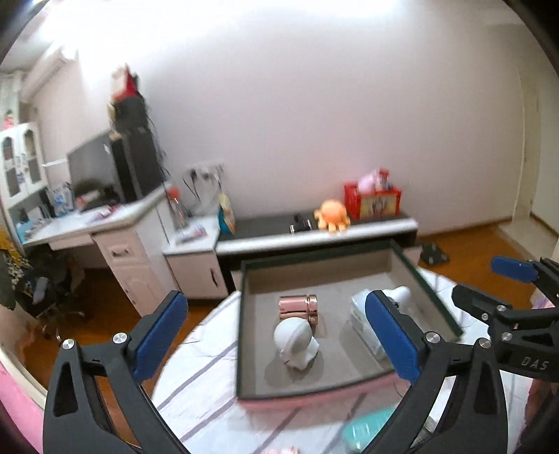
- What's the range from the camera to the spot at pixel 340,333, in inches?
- 10.7 in
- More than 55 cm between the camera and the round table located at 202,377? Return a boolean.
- false
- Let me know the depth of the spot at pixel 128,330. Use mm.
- 1060 mm
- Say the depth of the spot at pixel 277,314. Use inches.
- 12.6 in
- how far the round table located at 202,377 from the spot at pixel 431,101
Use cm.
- 189.7 cm
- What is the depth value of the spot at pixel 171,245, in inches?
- 43.8 in
